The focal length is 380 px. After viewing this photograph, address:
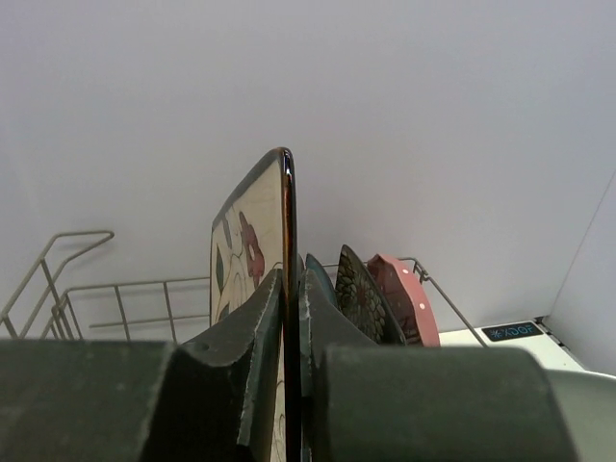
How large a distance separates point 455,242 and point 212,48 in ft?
1.436

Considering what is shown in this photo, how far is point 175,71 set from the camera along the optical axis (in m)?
0.390

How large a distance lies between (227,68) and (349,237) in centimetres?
27.2

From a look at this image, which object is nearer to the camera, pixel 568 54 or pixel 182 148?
pixel 182 148

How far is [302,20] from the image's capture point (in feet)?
1.290

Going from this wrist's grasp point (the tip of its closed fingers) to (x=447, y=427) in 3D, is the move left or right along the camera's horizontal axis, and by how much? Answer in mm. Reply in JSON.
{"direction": "right", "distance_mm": 17}

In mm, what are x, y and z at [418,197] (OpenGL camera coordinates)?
(155, 55, -535)

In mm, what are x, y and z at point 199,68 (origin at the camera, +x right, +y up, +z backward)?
(-114, 176, -394)

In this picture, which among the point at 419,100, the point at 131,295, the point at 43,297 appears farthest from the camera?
the point at 131,295

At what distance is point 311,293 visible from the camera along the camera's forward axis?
11.5 centimetres

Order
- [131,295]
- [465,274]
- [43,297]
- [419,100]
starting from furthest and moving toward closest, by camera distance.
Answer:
[465,274], [131,295], [419,100], [43,297]

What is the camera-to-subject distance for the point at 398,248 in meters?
0.573

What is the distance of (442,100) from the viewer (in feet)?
1.545

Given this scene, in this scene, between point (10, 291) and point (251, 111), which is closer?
point (251, 111)

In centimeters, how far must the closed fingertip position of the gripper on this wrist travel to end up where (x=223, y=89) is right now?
32.5

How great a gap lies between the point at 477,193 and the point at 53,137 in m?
0.544

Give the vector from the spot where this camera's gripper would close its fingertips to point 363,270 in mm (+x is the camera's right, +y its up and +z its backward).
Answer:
(70, -23, -290)

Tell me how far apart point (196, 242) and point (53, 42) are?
0.255 m

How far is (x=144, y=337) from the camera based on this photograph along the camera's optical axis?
0.544 m

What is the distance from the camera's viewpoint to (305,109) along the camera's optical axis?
439 mm

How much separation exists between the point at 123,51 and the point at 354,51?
0.242 m

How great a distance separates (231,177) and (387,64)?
0.744 ft

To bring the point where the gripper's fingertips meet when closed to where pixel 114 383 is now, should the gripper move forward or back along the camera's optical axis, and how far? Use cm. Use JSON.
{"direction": "back", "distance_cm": 11.7}

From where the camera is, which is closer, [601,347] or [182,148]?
[182,148]

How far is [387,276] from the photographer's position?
441 mm

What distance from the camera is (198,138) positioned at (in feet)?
1.404

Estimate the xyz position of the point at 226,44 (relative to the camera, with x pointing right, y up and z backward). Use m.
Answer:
(-0.085, 0.199, -0.388)
